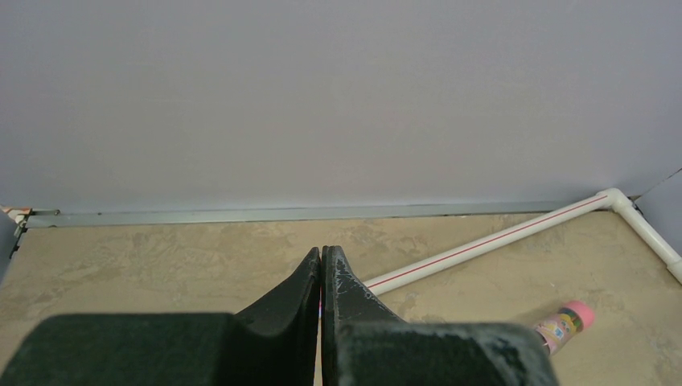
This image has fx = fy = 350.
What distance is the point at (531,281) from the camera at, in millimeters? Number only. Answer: 578
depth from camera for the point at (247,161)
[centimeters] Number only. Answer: 48.8
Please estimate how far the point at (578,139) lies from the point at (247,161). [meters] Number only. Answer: 0.522
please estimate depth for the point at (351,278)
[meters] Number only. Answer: 0.105
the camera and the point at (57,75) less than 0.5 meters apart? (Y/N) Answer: Y
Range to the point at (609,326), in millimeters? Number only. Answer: 554
